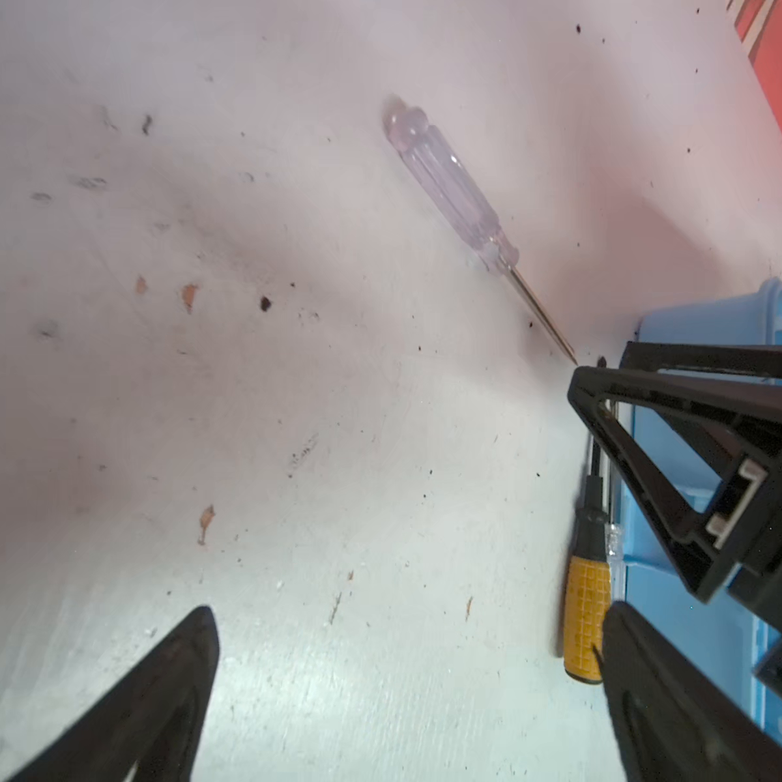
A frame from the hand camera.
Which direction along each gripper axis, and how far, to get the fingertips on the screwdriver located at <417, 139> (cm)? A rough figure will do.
Right by 1 centimetre; up by 9 centimetres; forward by 14 centimetres
